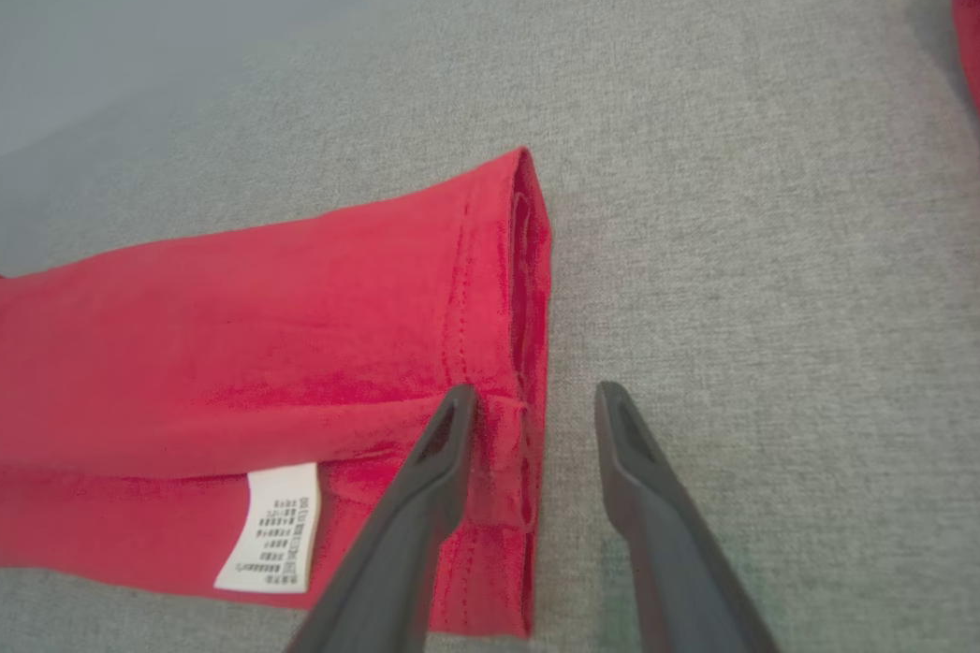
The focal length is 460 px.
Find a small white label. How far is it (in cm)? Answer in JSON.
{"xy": [267, 567], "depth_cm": 12.0}
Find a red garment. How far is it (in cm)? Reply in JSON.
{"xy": [158, 369], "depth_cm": 15.0}
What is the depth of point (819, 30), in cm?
14.6
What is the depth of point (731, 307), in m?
0.115
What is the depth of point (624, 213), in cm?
13.5
